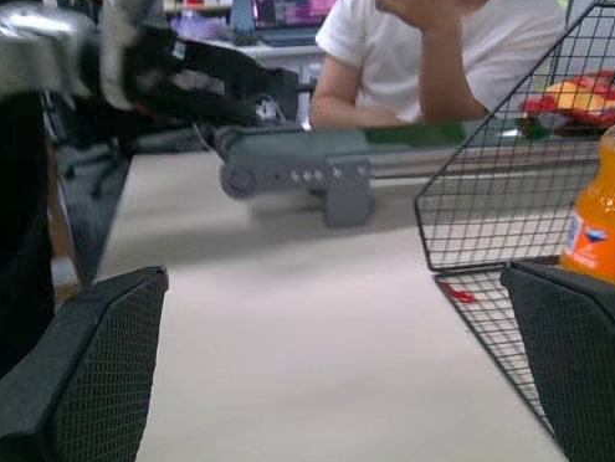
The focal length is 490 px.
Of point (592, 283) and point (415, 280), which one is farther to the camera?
point (415, 280)

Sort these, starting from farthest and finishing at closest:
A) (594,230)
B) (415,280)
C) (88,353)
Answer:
(415,280) > (594,230) > (88,353)

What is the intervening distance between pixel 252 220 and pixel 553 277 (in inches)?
16.90

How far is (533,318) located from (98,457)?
0.08 meters

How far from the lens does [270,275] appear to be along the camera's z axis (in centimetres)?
41.2

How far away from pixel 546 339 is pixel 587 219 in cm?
30.4

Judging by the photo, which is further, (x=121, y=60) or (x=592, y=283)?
(x=121, y=60)

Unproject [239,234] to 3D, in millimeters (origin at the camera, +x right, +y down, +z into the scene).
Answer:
(-66, 3, 477)

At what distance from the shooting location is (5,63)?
1.240 feet

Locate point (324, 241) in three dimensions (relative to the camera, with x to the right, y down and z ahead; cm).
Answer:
(1.7, 1.0, 46.4)

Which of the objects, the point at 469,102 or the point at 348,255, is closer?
the point at 348,255

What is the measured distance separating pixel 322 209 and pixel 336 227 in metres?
0.05

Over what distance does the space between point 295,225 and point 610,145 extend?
0.893 feet

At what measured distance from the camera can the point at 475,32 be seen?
34.83 inches

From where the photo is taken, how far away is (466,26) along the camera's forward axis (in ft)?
2.89

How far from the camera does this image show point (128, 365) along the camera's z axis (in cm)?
7.6

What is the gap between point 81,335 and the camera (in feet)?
0.22

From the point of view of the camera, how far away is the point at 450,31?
2.347 ft

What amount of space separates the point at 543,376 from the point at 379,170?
39.6cm

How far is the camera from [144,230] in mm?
490

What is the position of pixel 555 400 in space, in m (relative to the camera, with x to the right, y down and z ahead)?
(0.042, 0.029, 0.083)

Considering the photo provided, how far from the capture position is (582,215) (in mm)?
352

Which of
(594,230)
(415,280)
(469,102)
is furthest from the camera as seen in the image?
(469,102)
